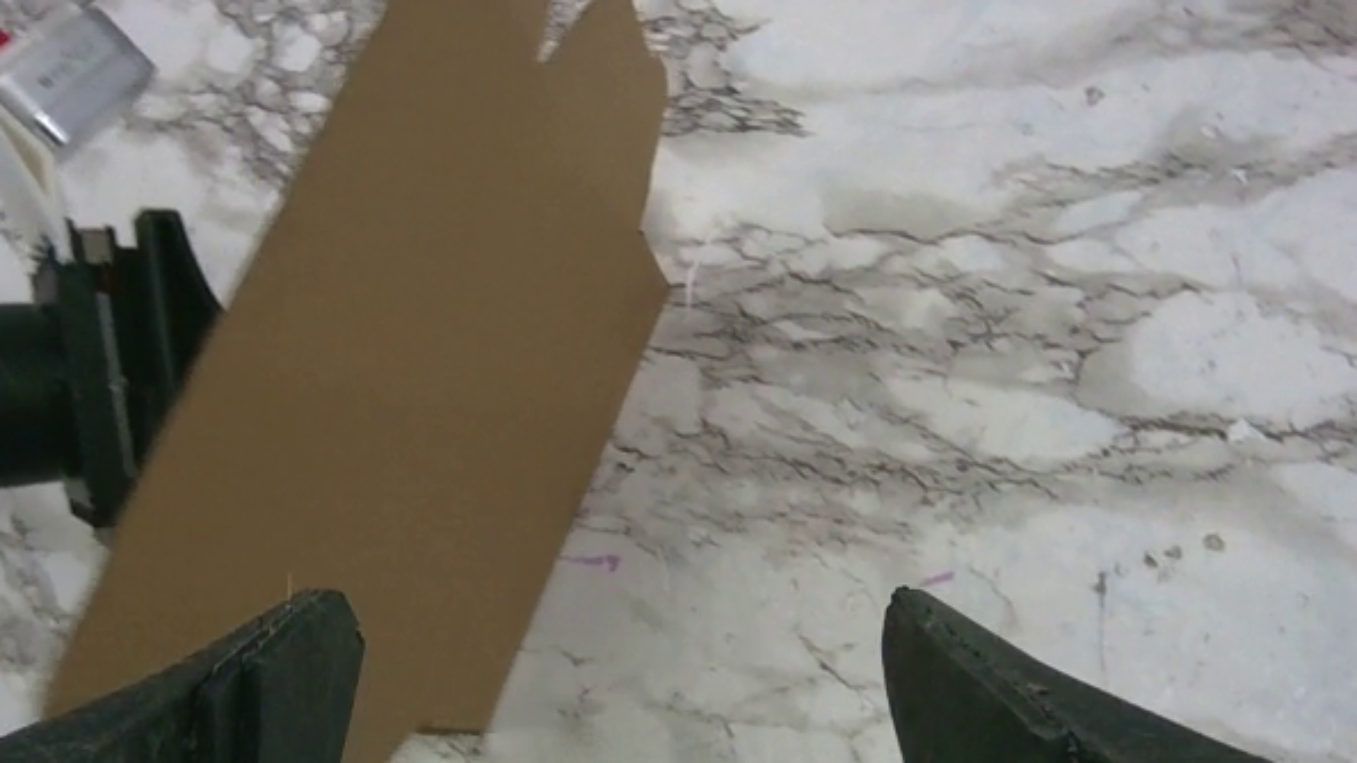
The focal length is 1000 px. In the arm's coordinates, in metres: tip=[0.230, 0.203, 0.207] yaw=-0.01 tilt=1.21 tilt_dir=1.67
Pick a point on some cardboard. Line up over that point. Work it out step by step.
Cardboard: pixel (391, 421)
Spot straight below the gripper: (807, 720)
Error right in the picture ≈ -0.081 m
Error up in the picture ≈ 0.064 m
Picture right, in the arm's axes = (cos(yaw), sin(yaw)) = (cos(-0.01), sin(-0.01)) = (1.000, -0.010)
Picture up, in the arm's axes = (-sin(yaw), cos(yaw)) = (0.010, 1.000)
Move = error right × picture right + error up × picture up = -0.081 × (1.000, -0.010) + 0.064 × (0.010, 1.000) = (-0.080, 0.065) m
Target = tip + move = (0.230, 0.203) + (-0.080, 0.065) = (0.150, 0.268) m
Length of the move = √((-0.080)² + 0.065²) = 0.103 m
Lined up before the move (within 0.02 m)? 0.103 ≥ 0.02, so no
